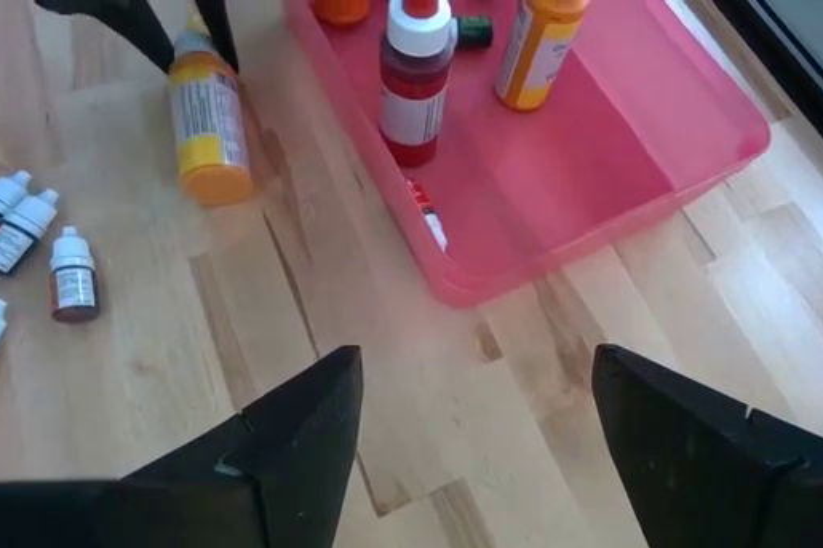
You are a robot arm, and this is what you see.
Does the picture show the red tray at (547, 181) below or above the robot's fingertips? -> Above.
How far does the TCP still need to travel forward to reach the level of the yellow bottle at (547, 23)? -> 0.199 metres.
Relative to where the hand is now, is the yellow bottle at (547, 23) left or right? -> Right.
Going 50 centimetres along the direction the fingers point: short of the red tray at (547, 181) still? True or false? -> False.
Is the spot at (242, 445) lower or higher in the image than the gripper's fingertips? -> Lower.
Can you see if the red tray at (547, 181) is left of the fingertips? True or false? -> False.
